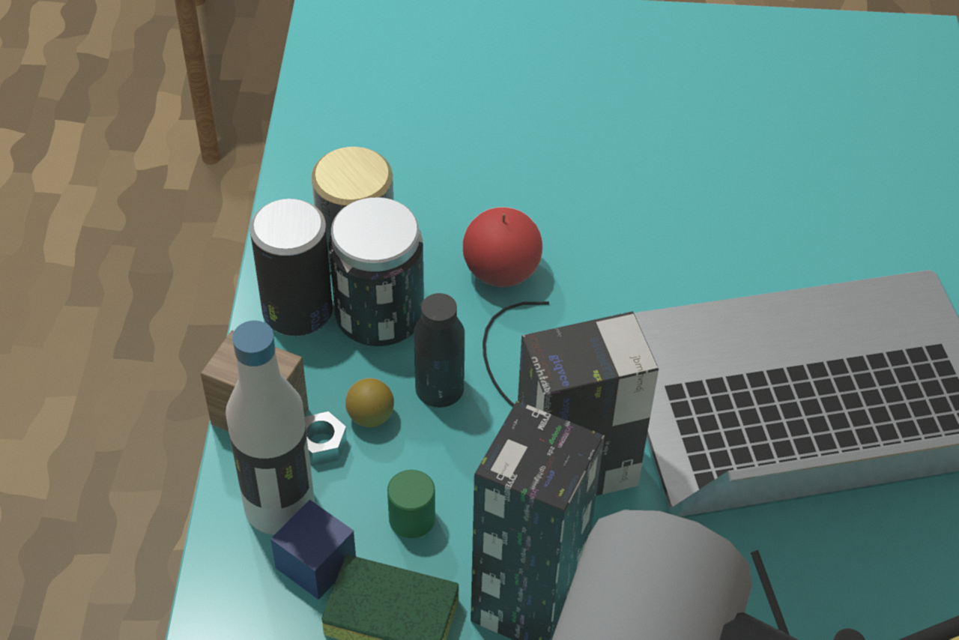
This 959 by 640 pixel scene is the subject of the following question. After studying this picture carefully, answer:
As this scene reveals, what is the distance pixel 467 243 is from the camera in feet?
4.726

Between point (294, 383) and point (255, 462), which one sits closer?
point (255, 462)

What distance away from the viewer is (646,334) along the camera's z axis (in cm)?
142.5

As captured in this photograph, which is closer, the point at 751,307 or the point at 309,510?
the point at 309,510

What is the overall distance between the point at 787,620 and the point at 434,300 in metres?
0.391

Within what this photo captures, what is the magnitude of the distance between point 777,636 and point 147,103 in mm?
2036

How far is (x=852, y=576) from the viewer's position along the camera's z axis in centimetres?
128.4

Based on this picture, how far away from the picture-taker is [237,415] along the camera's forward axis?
3.897 ft

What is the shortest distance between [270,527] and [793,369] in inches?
19.17

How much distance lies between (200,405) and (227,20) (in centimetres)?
79.7

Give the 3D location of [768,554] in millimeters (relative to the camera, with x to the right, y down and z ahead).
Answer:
(241, 196, 1296)

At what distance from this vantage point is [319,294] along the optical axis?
1397 mm

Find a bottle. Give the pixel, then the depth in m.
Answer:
(267, 432), 1.189 m

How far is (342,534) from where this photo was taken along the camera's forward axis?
1247 mm

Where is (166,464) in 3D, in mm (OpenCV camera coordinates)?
(-415, 191, 2062)

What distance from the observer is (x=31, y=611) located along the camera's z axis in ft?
6.308

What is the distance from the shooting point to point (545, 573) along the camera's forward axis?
3.740 ft

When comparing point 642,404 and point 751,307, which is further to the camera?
point 751,307
